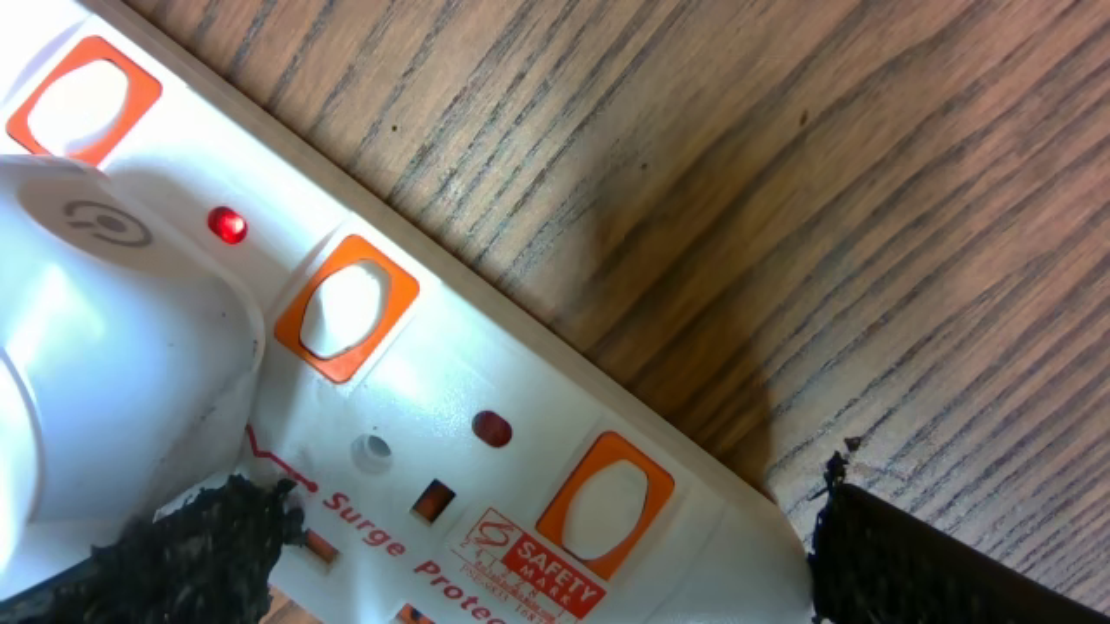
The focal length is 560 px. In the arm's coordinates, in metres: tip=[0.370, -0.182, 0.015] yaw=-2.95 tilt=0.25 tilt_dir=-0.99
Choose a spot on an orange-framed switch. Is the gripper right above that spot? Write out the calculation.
Orange-framed switch: at (347, 307)
Where the gripper would land: (549, 515)
Error right in the picture ~ -0.034 m
Error up in the picture ~ 0.034 m
Picture right, in the arm's axes = (cos(yaw), sin(yaw)) = (cos(-2.95), sin(-2.95)) = (-0.982, -0.190)
Picture up, in the arm's axes = (-sin(yaw), cos(yaw)) = (0.190, -0.982)
Move = error right * picture right + error up * picture up = -0.034 * (-0.982, -0.190) + 0.034 * (0.190, -0.982) = (0.040, -0.027) m
Target = tip + move = (0.370, -0.182) + (0.040, -0.027) = (0.410, -0.209) m
Length of the move = sqrt(0.040**2 + (-0.027)**2) = 0.048 m
Lined up (within 0.02 m)? 0.048 >= 0.02, so no
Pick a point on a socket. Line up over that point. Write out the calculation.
Socket: at (450, 375)
Where the gripper would land: (549, 515)
Error right in the picture ~ -0.017 m
Error up in the picture ~ 0.023 m
Picture right, in the arm's axes = (cos(yaw), sin(yaw)) = (cos(-2.95), sin(-2.95)) = (-0.982, -0.190)
Picture up, in the arm's axes = (-sin(yaw), cos(yaw)) = (0.190, -0.982)
Move = error right * picture right + error up * picture up = -0.017 * (-0.982, -0.190) + 0.023 * (0.190, -0.982) = (0.021, -0.019) m
Target = tip + move = (0.370, -0.182) + (0.021, -0.019) = (0.391, -0.201) m
Length of the move = sqrt(0.021**2 + (-0.019)**2) = 0.028 m
Lined up before the move (within 0.02 m)? 0.028 >= 0.02, so no
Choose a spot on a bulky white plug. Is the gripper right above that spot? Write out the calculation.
Bulky white plug: at (96, 375)
Where the gripper would land: (549, 515)
Error right in the picture ~ -0.049 m
Error up in the picture ~ 0.032 m
Picture right, in the arm's axes = (cos(yaw), sin(yaw)) = (cos(-2.95), sin(-2.95)) = (-0.982, -0.190)
Picture up, in the arm's axes = (-sin(yaw), cos(yaw)) = (0.190, -0.982)
Move = error right * picture right + error up * picture up = -0.049 * (-0.982, -0.190) + 0.032 * (0.190, -0.982) = (0.054, -0.022) m
Target = tip + move = (0.370, -0.182) + (0.054, -0.022) = (0.424, -0.204) m
Length of the move = sqrt(0.054**2 + (-0.022)**2) = 0.058 m
Lined up (within 0.02 m)? 0.058 >= 0.02, so no
